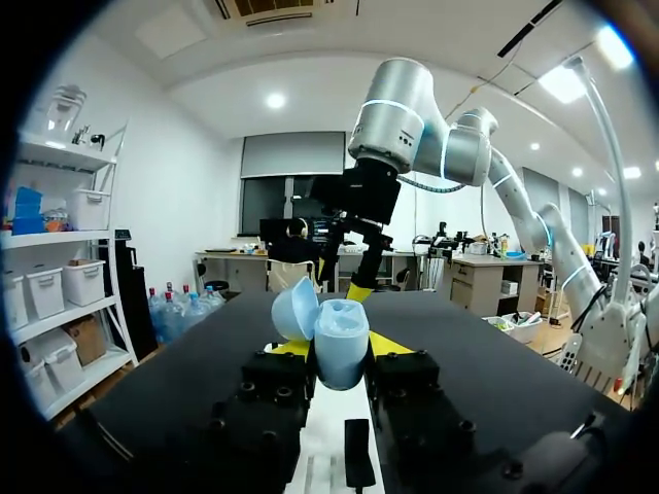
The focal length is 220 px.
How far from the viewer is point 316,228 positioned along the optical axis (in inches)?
108.01

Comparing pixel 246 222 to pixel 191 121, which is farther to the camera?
pixel 246 222

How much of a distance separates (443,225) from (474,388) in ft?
7.170

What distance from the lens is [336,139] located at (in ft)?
9.598

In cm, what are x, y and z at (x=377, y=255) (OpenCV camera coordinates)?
(4.4, 0.5, 25.1)

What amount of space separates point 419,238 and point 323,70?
2079 millimetres

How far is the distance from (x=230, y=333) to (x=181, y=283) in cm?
227.4

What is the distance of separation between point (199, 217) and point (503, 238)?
3802mm

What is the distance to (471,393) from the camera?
198mm

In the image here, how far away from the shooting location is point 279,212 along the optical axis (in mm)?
3100

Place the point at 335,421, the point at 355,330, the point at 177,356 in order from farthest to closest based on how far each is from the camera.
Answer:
the point at 177,356, the point at 335,421, the point at 355,330

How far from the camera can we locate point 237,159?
9.626 feet

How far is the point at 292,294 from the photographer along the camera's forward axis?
0.098 m

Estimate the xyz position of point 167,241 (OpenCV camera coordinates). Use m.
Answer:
(-1.813, -0.104, 1.752)

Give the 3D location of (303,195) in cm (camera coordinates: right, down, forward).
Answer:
(-53.5, -82.5, 308.1)

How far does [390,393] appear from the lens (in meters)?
0.067

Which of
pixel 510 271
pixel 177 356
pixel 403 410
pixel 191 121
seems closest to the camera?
pixel 403 410

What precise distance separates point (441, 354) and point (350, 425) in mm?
242

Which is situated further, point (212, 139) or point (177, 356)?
point (212, 139)

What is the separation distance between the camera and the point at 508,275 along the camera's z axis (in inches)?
68.56

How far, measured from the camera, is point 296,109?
222.5 centimetres

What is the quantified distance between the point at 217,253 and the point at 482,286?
9.127 ft

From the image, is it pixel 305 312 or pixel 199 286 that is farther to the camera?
pixel 199 286
